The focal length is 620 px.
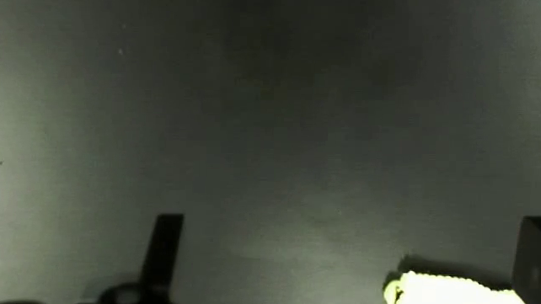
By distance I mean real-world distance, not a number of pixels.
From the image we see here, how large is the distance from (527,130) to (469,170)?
2.4cm

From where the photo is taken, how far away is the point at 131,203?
24.1cm

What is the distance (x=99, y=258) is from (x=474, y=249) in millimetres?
148

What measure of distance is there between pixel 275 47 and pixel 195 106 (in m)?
0.037

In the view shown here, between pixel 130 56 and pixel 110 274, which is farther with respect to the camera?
pixel 110 274

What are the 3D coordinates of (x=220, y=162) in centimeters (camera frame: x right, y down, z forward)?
(-1.9, 0.4, 23.5)

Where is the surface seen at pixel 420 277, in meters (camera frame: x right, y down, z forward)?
(0.059, 0.049, 0.247)

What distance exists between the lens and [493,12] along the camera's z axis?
0.216 metres

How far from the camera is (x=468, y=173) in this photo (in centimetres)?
23.4

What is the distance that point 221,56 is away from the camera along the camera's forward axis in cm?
22.2

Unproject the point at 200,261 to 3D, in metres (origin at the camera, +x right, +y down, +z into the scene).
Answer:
(-0.029, 0.044, 0.248)

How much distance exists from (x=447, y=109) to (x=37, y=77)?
0.496ft

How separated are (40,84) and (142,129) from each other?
0.041m

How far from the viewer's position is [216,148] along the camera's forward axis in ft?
0.765

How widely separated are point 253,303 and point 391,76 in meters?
0.107

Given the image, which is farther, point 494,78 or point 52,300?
point 52,300

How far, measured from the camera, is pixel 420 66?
0.222 m

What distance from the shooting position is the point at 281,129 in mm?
230

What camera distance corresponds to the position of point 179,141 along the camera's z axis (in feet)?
0.764

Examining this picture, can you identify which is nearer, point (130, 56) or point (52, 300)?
point (130, 56)

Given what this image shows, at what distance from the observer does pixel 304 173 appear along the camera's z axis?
23.5cm
